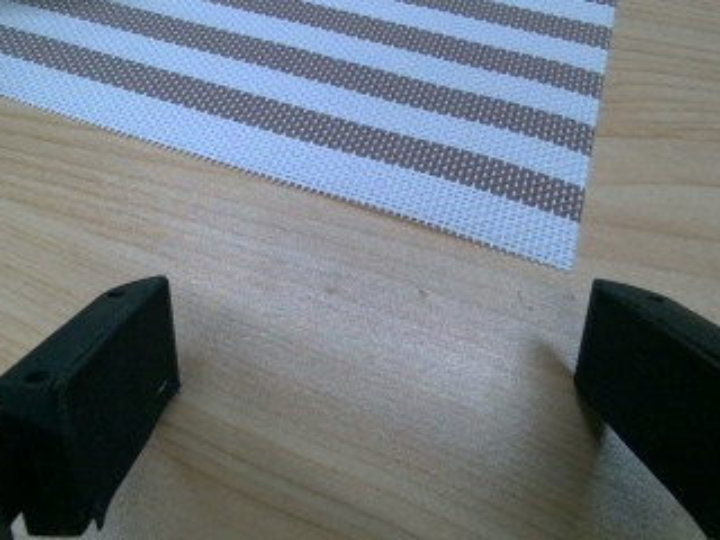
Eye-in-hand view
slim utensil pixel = Not in view.
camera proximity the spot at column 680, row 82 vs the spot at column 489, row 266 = The spot at column 489, row 266.
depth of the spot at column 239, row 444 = 9cm.
